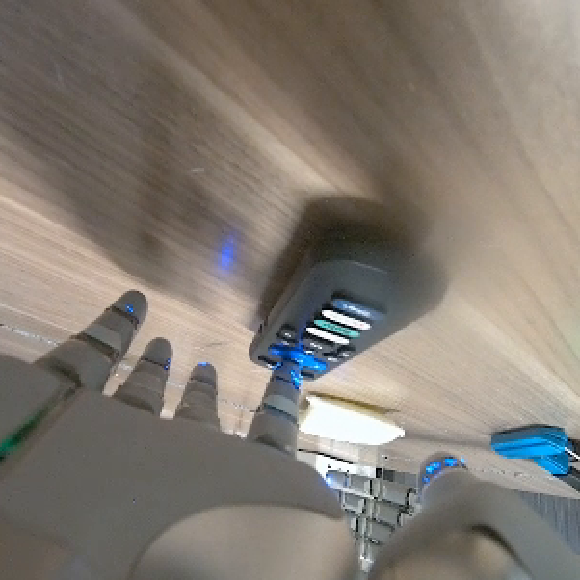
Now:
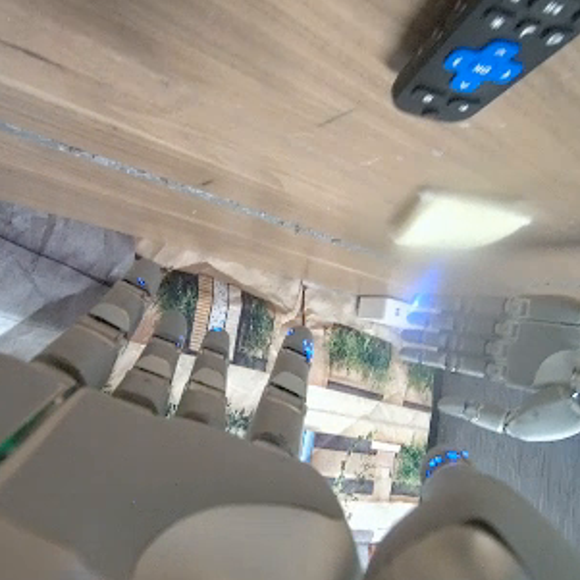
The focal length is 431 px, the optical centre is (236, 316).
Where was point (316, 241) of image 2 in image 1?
[236, 409]
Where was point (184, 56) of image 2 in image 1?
[78, 292]
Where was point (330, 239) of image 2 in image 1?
[248, 410]
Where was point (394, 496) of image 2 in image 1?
out of view
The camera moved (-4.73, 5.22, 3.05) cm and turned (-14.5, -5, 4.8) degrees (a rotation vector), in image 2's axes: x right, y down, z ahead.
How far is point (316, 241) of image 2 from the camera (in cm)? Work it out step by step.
Same point in image 1: (236, 409)
Lens distortion: small, but non-square pixels can throw off triangulation
Estimated depth ~ 54.0 cm
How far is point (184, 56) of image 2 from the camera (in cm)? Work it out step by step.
Same point in image 1: (78, 292)
Lens distortion: small, but non-square pixels can throw off triangulation
Estimated depth ~ 21.8 cm
